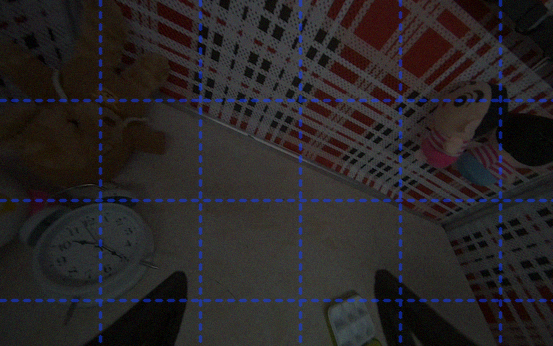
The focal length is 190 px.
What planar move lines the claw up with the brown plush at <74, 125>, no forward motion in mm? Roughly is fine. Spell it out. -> left: two hundred sixty-eight millimetres; up: twenty-three millimetres
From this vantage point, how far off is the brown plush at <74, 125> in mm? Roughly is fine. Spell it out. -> two hundred fifty-four millimetres
